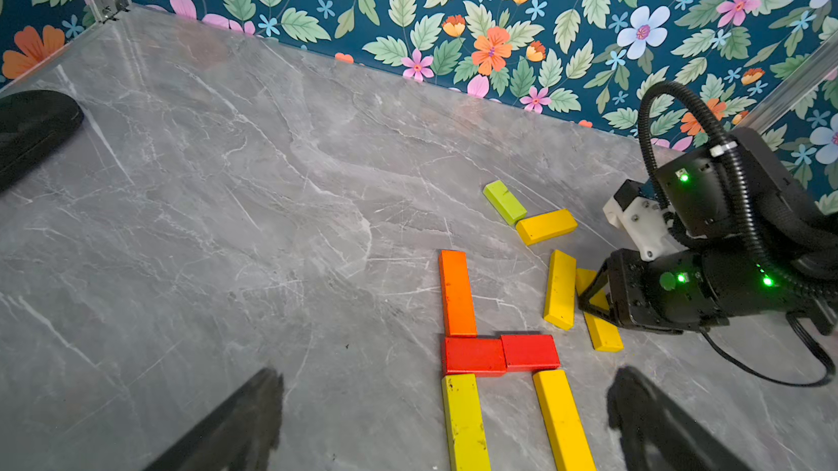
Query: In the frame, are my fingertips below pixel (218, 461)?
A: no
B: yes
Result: A
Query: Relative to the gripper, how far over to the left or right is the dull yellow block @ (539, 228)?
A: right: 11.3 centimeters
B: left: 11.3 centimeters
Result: A
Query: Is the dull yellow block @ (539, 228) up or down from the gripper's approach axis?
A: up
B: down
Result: B
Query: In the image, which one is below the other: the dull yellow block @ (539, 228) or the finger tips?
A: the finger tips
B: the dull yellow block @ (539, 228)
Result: A
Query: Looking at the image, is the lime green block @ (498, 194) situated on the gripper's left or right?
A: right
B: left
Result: A
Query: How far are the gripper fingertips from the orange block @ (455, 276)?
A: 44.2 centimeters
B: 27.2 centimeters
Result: B
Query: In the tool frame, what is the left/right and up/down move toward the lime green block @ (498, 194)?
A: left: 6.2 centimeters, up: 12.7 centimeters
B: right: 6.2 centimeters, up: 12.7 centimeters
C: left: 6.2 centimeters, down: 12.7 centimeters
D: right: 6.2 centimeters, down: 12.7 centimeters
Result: D
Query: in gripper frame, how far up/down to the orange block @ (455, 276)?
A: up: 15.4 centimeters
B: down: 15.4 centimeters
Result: B
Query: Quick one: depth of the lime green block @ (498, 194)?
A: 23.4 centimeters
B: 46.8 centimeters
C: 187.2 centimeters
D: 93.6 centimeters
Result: B
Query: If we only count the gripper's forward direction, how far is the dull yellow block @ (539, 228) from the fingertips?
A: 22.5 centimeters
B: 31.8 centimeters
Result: B
